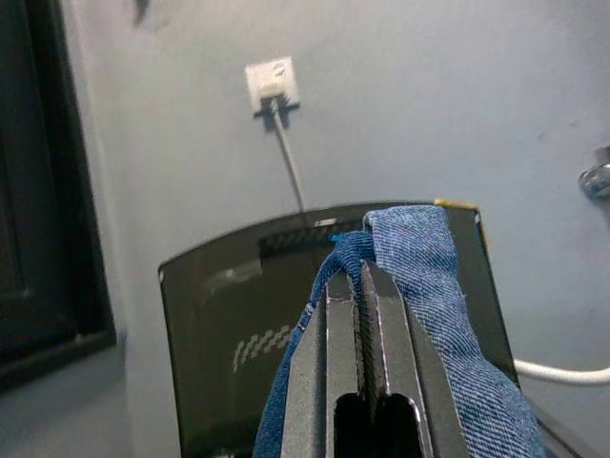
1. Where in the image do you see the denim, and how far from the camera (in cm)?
(410, 248), 11.9 cm
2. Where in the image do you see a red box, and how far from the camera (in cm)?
Not in view
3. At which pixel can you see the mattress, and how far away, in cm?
Mattress not visible
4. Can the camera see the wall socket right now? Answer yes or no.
Yes
